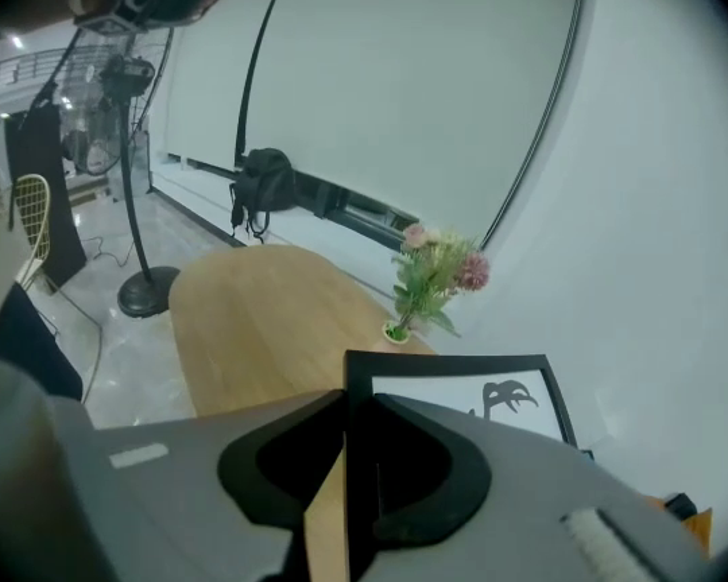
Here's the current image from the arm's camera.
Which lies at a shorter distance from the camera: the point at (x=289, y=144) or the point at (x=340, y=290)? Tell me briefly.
Going with the point at (x=340, y=290).

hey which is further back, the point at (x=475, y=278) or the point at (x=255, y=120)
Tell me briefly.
The point at (x=255, y=120) is the farther one.

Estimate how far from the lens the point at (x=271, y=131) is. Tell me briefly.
Maybe 100.9 centimeters.

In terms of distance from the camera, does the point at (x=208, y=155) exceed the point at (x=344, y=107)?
Yep.

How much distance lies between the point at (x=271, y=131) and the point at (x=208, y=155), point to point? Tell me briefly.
Best guess: 88.7 centimeters.

